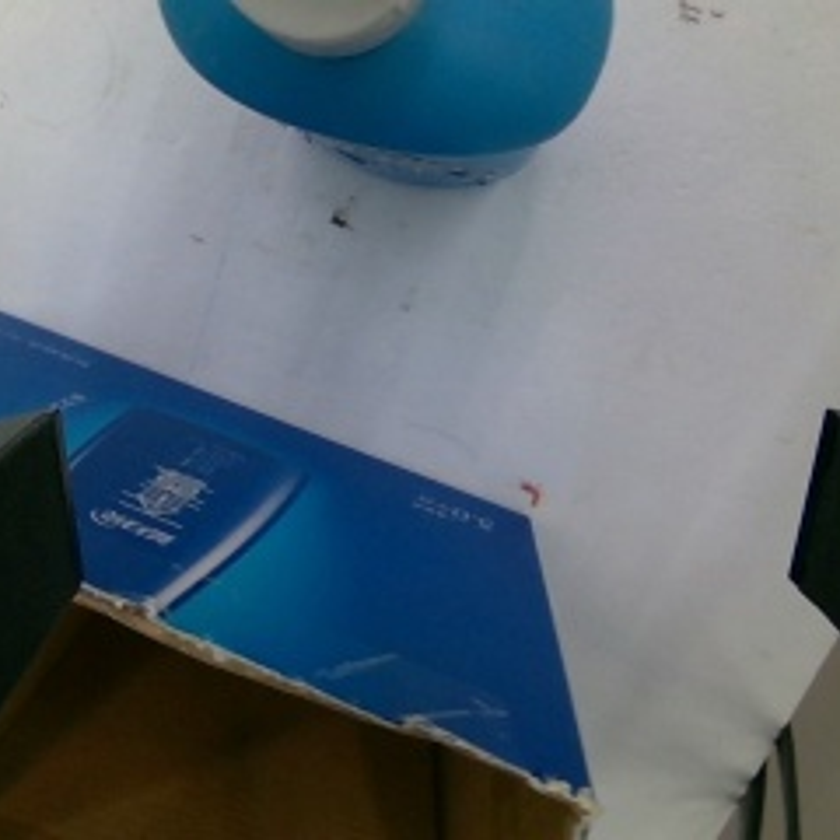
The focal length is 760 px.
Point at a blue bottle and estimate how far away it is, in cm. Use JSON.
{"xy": [432, 85], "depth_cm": 12.6}
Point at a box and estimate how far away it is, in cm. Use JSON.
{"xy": [302, 684], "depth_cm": 16.2}
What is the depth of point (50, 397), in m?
0.251
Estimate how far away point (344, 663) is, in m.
0.174
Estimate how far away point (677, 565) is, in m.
0.316
